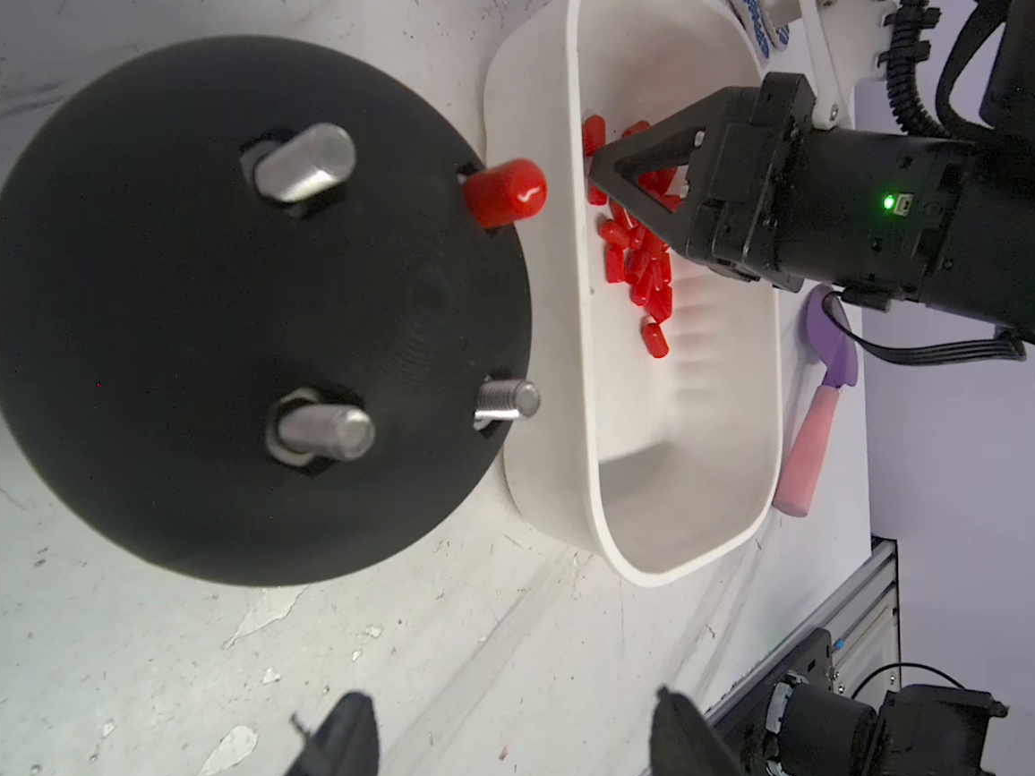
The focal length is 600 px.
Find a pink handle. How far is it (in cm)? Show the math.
Pixel: (798, 481)
Edge pixels: (788, 513), (827, 385)
Span in the image = sqrt((827 - 788)^2 + (513 - 385)^2) = 134 px
Actual span: about 10.5 cm
Distance from the camera = focal length * actual span / span in the image = 600 * 10.5 / 134 = 47.0 cm
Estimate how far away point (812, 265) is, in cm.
23.9
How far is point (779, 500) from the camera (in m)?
0.467
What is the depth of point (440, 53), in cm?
25.8
